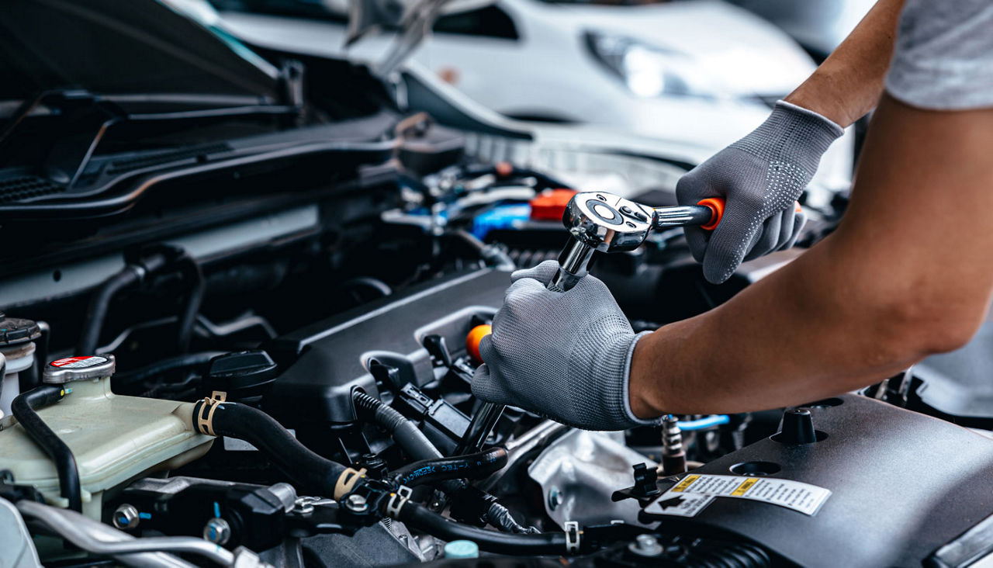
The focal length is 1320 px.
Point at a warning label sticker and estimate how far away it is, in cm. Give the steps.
Location: (740, 490)
Opposite edges: (645, 510), (829, 492)
Size in pixels = √((829 - 645)² + (510 - 492)²) = 185 px
Real size ≈ 14.5 cm
Distance from the camera = focal length · real size / size in pixels = 1320 · 14.5 / 185 = 103.5 cm
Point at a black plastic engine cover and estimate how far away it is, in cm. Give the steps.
Location: (380, 341)
Opposite edges: (263, 404), (510, 277)
Size in pixels = √((510 - 263)² + (404 - 277)²) = 278 px
Real size ≈ 26.5 cm
Distance from the camera = focal length · real size / size in pixels = 1320 · 26.5 / 278 = 125.8 cm
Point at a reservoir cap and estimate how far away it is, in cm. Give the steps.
Location: (77, 368)
Opposite edges: (42, 375), (113, 364)
Size in pixels = √((113 - 42)² + (375 - 364)²) = 72 px
Real size ≈ 6.2 cm
Distance from the camera = focal length · real size / size in pixels = 1320 · 6.2 / 72 = 113.7 cm
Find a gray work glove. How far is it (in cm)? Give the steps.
Location: (560, 354)
Opposite edges: (504, 302), (638, 425)
Size in pixels = √((638 - 504)² + (425 - 302)²) = 182 px
Real size ≈ 14.3 cm
Distance from the camera = focal length · real size / size in pixels = 1320 · 14.3 / 182 = 103.7 cm
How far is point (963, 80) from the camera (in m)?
0.82
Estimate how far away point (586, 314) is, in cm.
103.6
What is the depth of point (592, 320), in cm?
103.1
